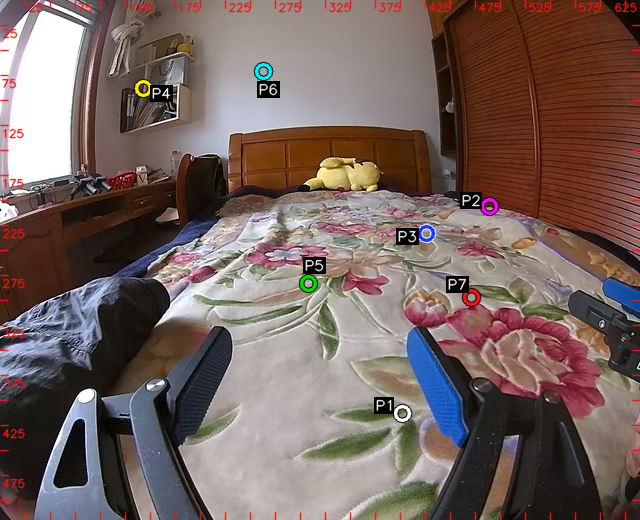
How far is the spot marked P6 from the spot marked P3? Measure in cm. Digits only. 164.8
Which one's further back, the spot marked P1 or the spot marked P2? spot marked P2
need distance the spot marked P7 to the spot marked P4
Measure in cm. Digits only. 225.9
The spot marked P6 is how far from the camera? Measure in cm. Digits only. 158.1
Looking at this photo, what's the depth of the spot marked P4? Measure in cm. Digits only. 136.0
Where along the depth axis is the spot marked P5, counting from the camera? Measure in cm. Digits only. 51.7
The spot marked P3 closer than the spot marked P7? no
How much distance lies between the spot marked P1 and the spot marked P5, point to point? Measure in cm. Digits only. 32.8
